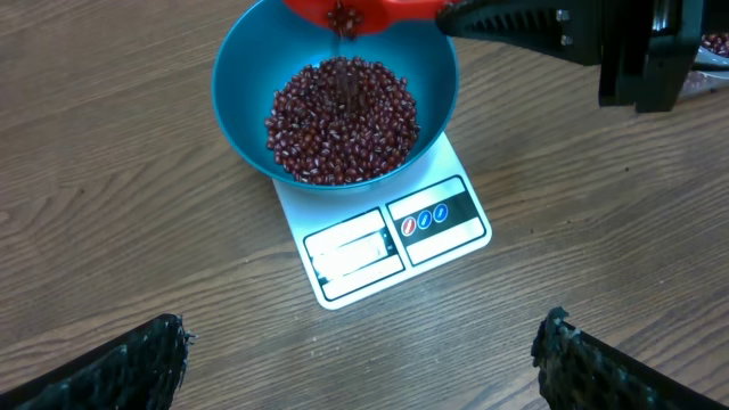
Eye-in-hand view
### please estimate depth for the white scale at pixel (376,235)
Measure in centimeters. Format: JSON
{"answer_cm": 30.1}

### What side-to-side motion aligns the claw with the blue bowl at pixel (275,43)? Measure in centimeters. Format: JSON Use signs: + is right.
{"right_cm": -7.2}

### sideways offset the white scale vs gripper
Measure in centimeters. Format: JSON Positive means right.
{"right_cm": 0.9}

